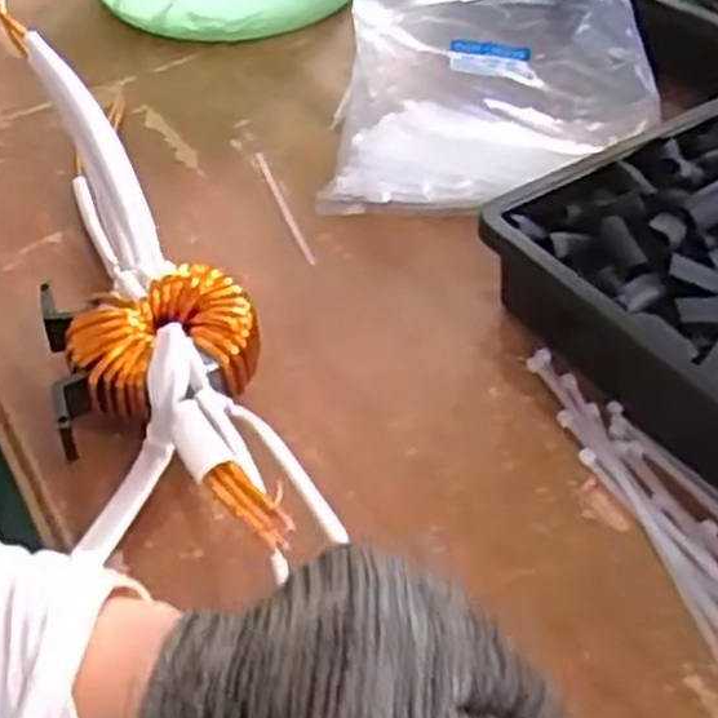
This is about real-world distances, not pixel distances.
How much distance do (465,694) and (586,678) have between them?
0.474 ft

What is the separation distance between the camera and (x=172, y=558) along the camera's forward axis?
1.447ft

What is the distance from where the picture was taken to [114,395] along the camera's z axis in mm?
464

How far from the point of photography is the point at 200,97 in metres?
0.695

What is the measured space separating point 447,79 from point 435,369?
0.218 m

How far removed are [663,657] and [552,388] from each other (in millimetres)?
135

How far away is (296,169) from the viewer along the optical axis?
63.3 cm

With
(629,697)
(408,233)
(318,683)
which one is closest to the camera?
(318,683)

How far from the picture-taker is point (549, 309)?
52.2 centimetres

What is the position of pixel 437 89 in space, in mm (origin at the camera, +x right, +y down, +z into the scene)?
(52, -179, 631)

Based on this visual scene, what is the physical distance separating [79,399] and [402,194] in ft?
0.806

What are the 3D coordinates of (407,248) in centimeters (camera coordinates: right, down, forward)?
(2.8, -6.8, 58.3)

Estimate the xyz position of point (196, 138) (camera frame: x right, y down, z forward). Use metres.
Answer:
(-0.114, -0.155, 0.658)

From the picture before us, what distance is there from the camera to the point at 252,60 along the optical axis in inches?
29.12

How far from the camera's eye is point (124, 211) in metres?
0.520

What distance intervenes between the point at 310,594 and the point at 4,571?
10.4 cm

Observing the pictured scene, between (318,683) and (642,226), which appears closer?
(318,683)

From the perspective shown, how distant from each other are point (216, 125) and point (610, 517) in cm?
37.1

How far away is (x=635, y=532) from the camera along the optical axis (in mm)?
461

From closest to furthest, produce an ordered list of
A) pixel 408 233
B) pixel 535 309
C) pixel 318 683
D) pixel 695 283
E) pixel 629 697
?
pixel 318 683 < pixel 629 697 < pixel 695 283 < pixel 535 309 < pixel 408 233

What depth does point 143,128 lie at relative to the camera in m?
0.664

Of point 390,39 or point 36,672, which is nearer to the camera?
point 36,672
